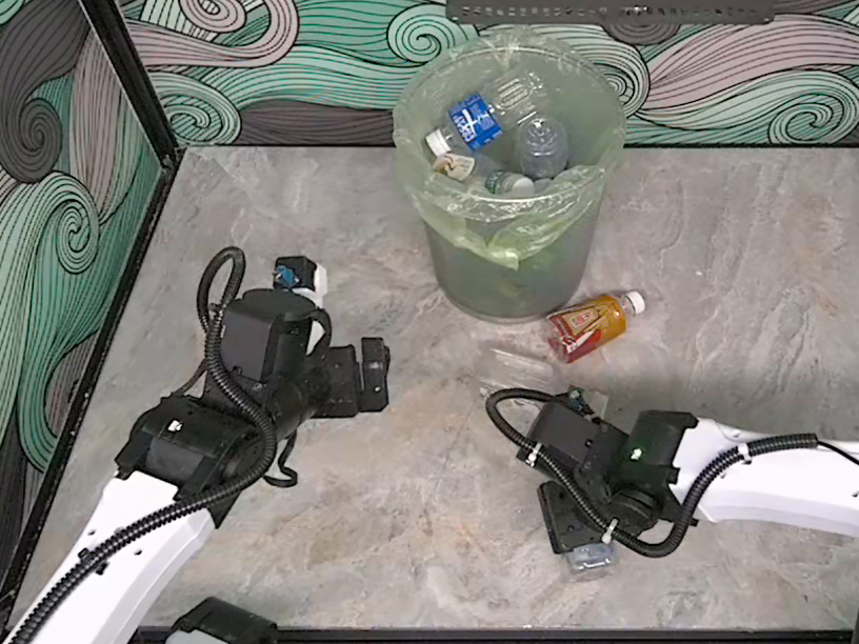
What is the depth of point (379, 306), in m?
1.05
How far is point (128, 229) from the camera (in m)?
1.16
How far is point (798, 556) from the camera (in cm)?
83.8
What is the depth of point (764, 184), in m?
1.19
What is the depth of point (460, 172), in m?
0.94
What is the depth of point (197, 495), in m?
0.49
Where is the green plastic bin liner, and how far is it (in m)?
(584, 89), 0.944 m
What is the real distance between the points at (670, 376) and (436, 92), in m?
0.47
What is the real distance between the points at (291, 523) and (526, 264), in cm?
39.4
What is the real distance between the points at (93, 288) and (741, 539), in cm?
89.8
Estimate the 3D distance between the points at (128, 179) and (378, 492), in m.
0.63
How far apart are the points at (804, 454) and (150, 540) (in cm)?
42.6
